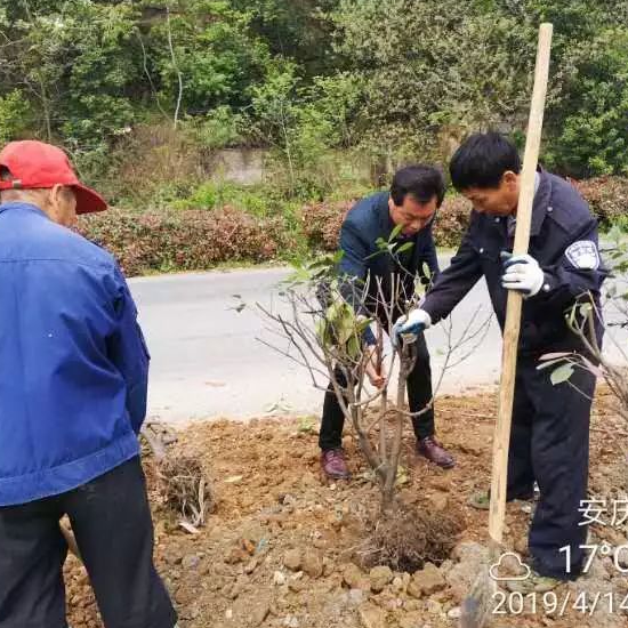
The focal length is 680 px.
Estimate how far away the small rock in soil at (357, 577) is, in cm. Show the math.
Endpoints: (343, 568), (369, 589)
Physical span ≈ 12.2 cm
Span in pixels = √((369 − 343)² + (589 − 568)²) = 33 px
Depth = focal length × physical span ÷ span in pixels = 680 × 12.2 ÷ 33 = 251.4 cm
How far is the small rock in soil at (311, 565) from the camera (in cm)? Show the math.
Endpoints: (314, 548), (314, 577)
Physical span ≈ 10.8 cm
Span in pixels = 577 − 548 = 29 px
Depth = focal length × physical span ÷ span in pixels = 680 × 10.8 ÷ 29 = 253.2 cm
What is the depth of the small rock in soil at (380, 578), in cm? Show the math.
Endpoints: (378, 565), (378, 592)
Physical span ≈ 9.4 cm
Span in pixels = 592 − 565 = 27 px
Depth = focal length × physical span ÷ span in pixels = 680 × 9.4 ÷ 27 = 236.7 cm
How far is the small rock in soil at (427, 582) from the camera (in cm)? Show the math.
Endpoints: (410, 580), (446, 580)
Physical span ≈ 12.7 cm
Span in pixels = 446 − 410 = 36 px
Depth = focal length × physical span ÷ span in pixels = 680 × 12.7 ÷ 36 = 239.9 cm
